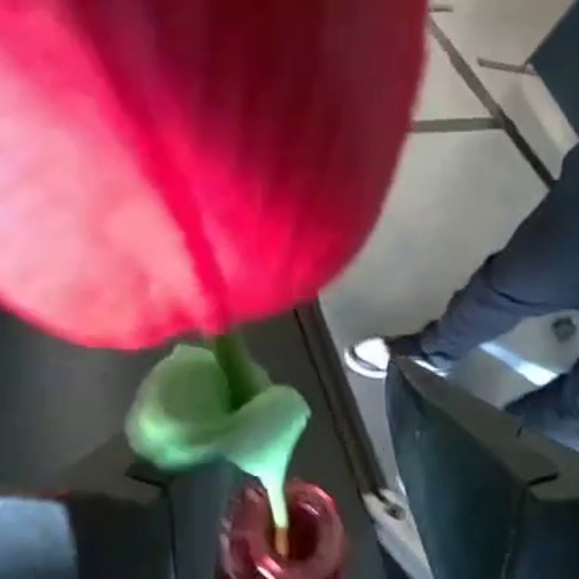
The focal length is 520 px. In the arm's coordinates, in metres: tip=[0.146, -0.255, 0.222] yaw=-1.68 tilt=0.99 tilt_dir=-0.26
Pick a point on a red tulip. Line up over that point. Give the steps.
Red tulip: at (129, 151)
Going straight down, the gripper lands at: (201, 562)
Error right in the image ≈ -0.038 m
Error up in the image ≈ -0.003 m
Image right, in the arm's axes = (cos(yaw), sin(yaw)) = (cos(-1.68), sin(-1.68)) = (-0.109, -0.994)
Image up, in the arm's axes = (-sin(yaw), cos(yaw)) = (0.994, -0.109)
Move = error right × image right + error up × image up = -0.038 × (-0.109, -0.994) + (-0.003) × (0.994, -0.109) = (0.001, 0.038) m
Target = tip + move = (0.146, -0.255) + (0.001, 0.038) = (0.147, -0.217) m
Length of the move = √(0.001² + 0.038²) = 0.038 m
Lined up before moving (within 0.02 m)? 0.038 ≥ 0.02, so no
